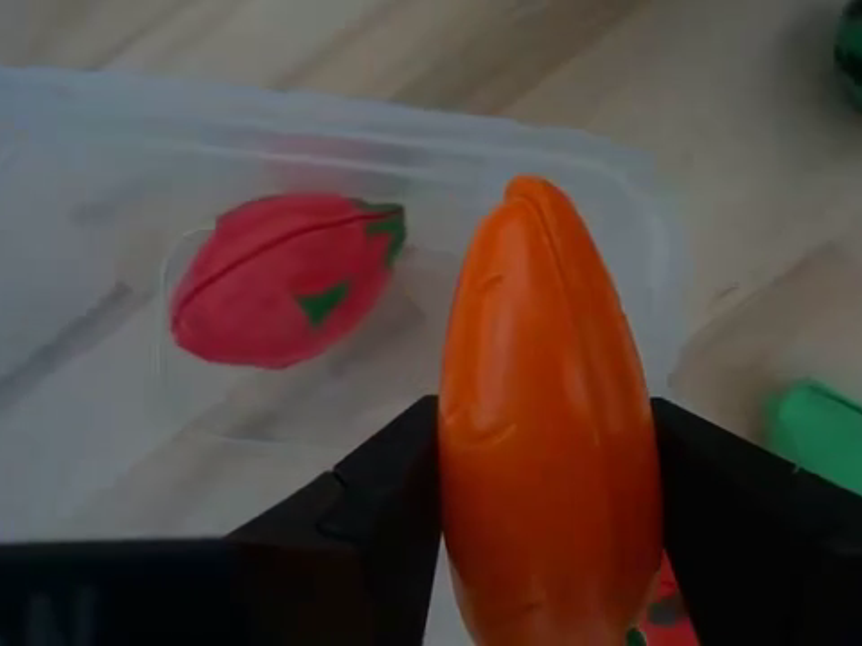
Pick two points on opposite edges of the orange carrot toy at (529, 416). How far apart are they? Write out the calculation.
Actual span ≈ 3.2 cm
Edge pixels: (438, 426), (651, 403)
Span in pixels = √((651 − 438)² + (426 − 403)²) = 214 px
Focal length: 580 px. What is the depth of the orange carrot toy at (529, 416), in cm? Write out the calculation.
Distance from the camera = focal length × actual span / span in pixels = 580 × 3.2 / 214 = 8.7 cm
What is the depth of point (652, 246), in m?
0.21
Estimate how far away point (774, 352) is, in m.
0.22
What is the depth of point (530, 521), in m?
0.08
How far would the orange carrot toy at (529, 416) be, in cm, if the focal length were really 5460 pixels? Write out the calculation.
Distance from the camera = focal length × actual span / span in pixels = 5460 × 3.2 / 214 = 81.6 cm
